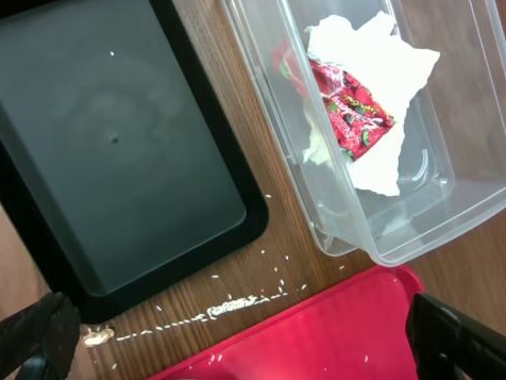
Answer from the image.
To get my fingers lined up with the white napkin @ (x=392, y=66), which way and how far do I move sideways? Round it. Spell it out.
Answer:
right: fifteen centimetres
Please report the left/right offset of the black tray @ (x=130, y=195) from the gripper. Round it. Spell it out.
Answer:
left: ten centimetres
i need the depth for the black tray
Round it. Spell it out.
Answer:
thirty-two centimetres
